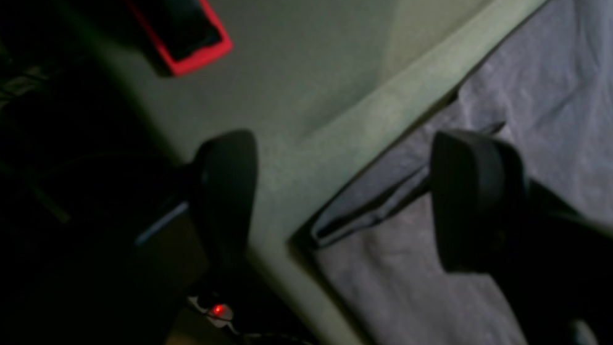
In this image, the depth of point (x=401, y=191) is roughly 7 in.
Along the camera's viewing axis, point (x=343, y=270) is 7 in out.
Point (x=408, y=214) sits 7 in from the camera.
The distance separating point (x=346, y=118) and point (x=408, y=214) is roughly 3 in.
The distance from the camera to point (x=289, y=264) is 7 in.
